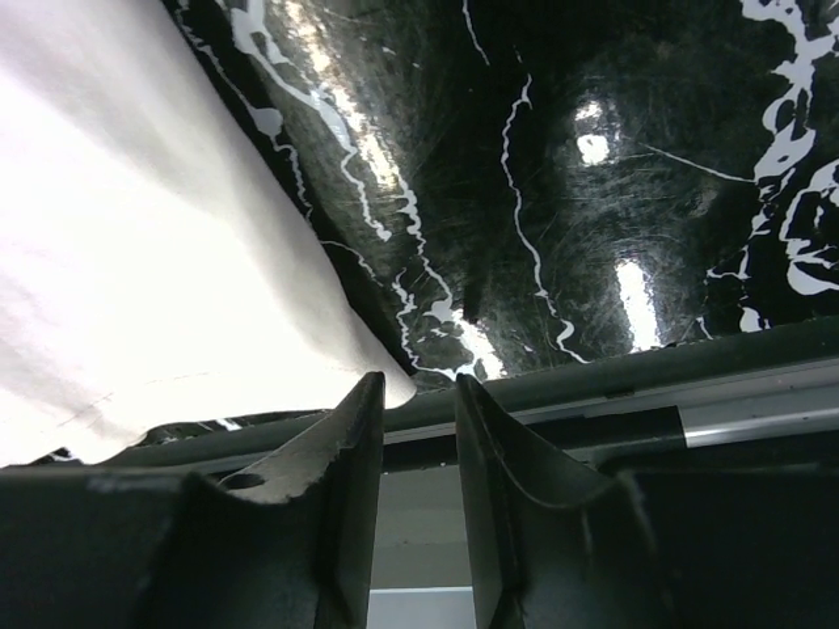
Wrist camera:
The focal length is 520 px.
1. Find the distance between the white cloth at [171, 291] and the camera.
It's roughly 15.2 cm from the lens.
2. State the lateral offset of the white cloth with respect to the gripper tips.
Just about 7.4 cm left.
